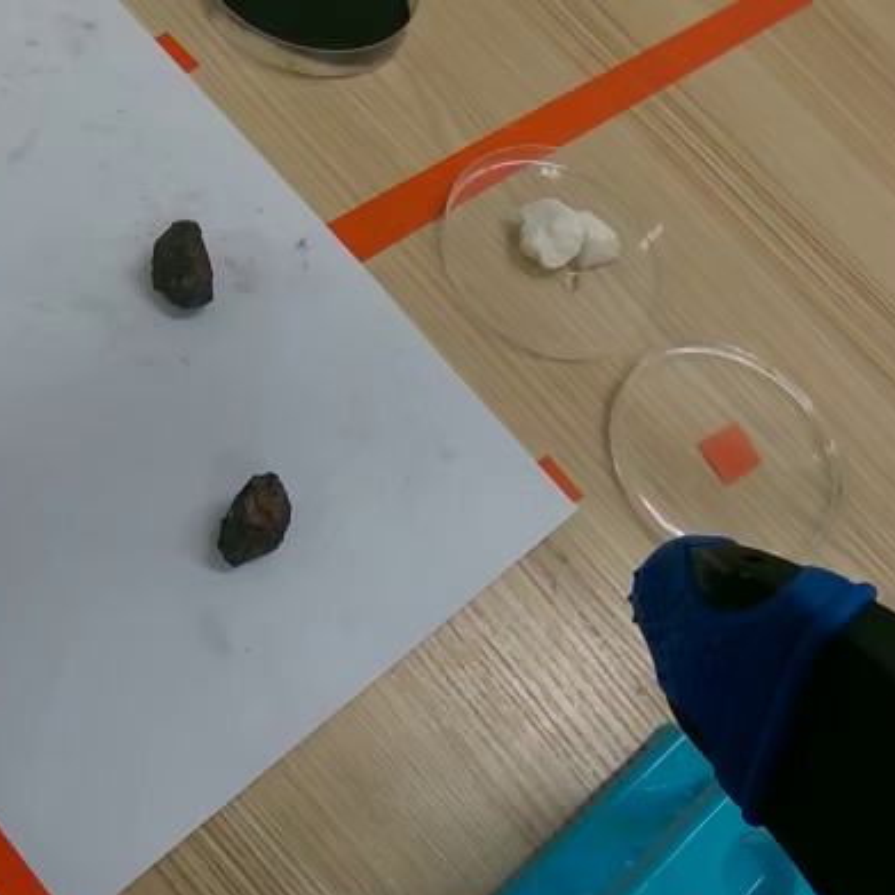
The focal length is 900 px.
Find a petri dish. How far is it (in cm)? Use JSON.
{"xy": [568, 314], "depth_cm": 33.0}
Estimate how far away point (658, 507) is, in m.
0.31
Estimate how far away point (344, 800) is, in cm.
25.7
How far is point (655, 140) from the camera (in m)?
0.37
